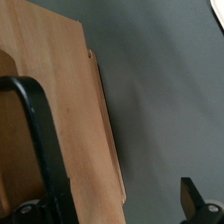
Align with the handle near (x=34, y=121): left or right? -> Looks like left.
